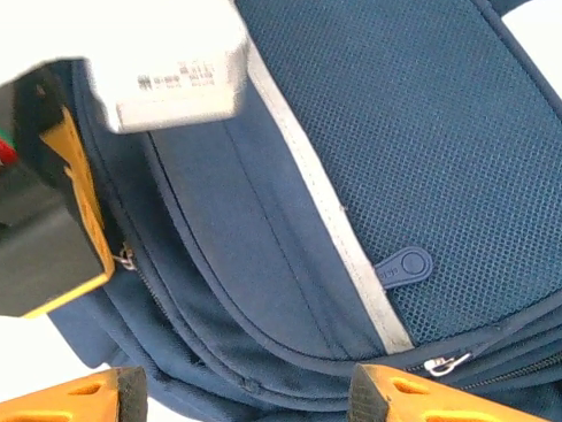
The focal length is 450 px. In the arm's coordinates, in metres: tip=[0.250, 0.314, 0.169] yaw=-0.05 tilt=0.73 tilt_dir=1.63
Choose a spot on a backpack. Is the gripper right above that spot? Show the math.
Backpack: pixel (401, 204)
Spot straight below the gripper: (272, 375)
Gap right in the image: about 0.048 m
Gap up in the image: about 0.059 m
Image right, in the arm's axes = (cos(yaw), sin(yaw)) = (cos(-0.05), sin(-0.05)) = (0.999, -0.050)
Image up, in the arm's axes = (-sin(yaw), cos(yaw)) = (0.050, 0.999)
Move = gap right * image right + gap up * image up = 0.048 * (0.999, -0.050) + 0.059 * (0.050, 0.999) = (0.051, 0.057) m
Goal = tip + move = (0.250, 0.314) + (0.051, 0.057) = (0.301, 0.371) m
Distance to move = sqrt(0.051^2 + 0.057^2) = 0.076 m
Lined up (within 0.02 m)? 0.076 >= 0.02, so no
